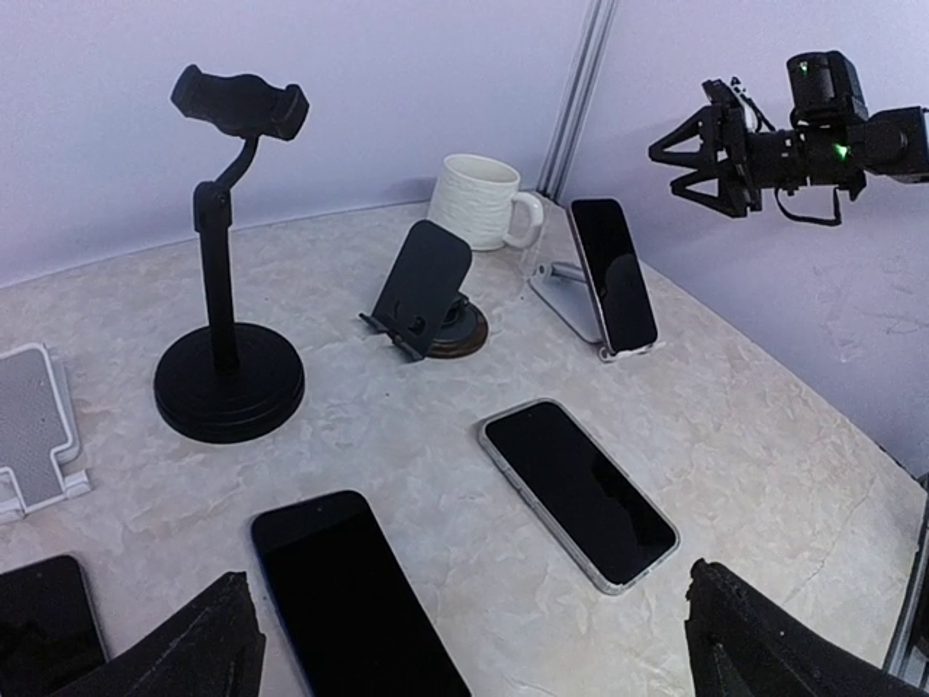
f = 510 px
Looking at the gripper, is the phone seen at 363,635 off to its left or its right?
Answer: left
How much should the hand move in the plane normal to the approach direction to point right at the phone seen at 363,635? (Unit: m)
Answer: 0.052 left and 0.140 down
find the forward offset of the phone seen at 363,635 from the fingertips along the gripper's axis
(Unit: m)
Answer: 0.078
